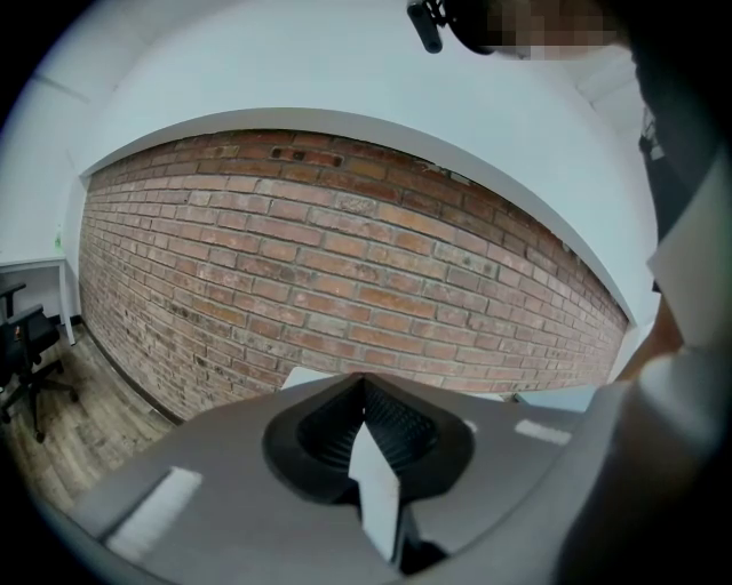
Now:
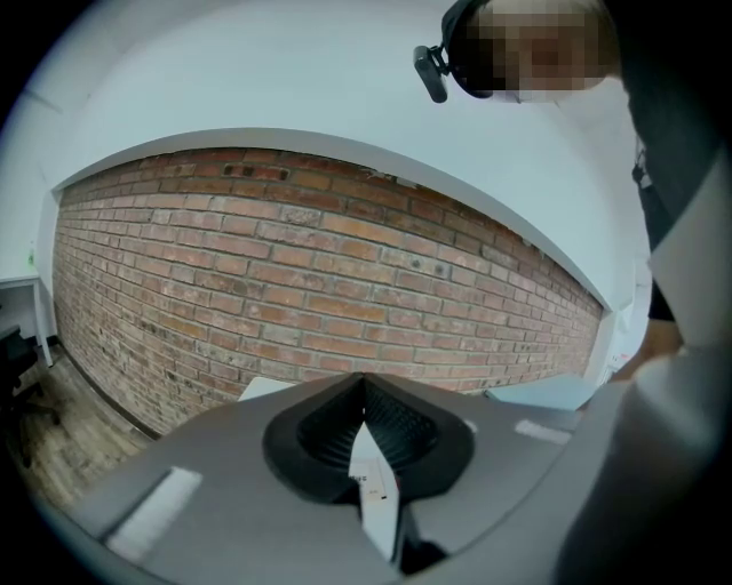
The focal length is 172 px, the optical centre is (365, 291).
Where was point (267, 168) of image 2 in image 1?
[319, 153]
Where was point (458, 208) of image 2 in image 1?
[507, 208]
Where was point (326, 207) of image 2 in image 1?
[382, 197]
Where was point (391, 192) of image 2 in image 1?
[446, 187]
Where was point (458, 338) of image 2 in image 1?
[498, 339]
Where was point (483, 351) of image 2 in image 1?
[518, 354]
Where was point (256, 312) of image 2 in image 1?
[303, 300]
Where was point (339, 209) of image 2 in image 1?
[394, 200]
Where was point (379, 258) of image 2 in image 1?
[432, 253]
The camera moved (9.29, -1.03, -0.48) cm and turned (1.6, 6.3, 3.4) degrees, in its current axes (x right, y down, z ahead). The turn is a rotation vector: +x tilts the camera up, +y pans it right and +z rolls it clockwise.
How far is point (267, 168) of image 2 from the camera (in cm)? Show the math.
Same point in image 1: (319, 153)
Lens distortion: too large to triangulate
Estimated depth: about 41.0 cm
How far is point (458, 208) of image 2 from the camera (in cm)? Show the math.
Same point in image 1: (507, 208)
Lens distortion: too large to triangulate
Estimated depth: about 51.6 cm
